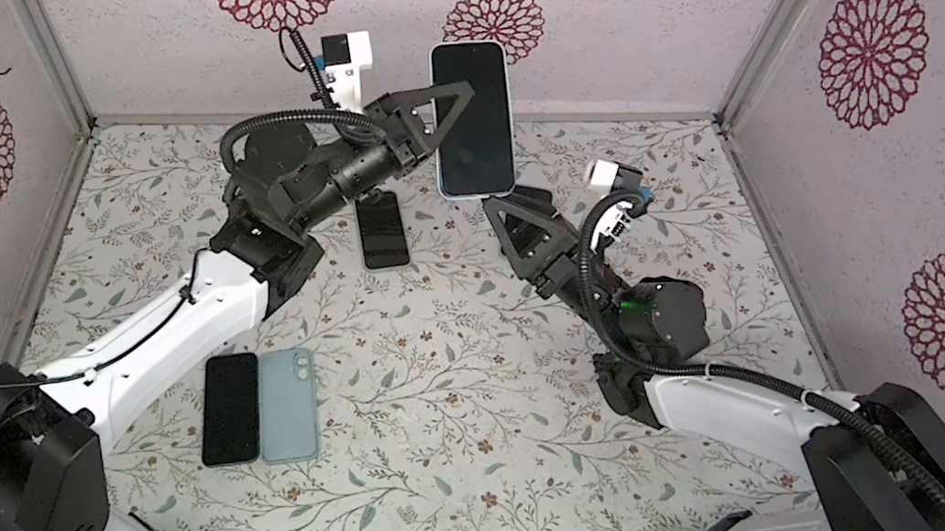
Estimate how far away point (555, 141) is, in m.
1.21
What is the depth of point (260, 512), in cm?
82.3
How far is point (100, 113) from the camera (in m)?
1.26
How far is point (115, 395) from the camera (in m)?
0.46
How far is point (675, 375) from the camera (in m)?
0.61
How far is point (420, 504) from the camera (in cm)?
82.7
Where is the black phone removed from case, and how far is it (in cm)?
(231, 383), 91.0 cm
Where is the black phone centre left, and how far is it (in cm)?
(383, 236), 106.4 cm
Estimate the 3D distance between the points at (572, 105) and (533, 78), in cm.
10.5
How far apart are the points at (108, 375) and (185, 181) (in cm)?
71.2
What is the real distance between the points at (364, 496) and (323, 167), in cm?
48.2
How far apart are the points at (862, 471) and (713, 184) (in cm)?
77.3
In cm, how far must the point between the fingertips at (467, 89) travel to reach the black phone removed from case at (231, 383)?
52.3
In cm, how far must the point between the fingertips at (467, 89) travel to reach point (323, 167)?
17.4
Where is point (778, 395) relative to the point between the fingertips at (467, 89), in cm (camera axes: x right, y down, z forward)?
22.9, 25.6, -11.4
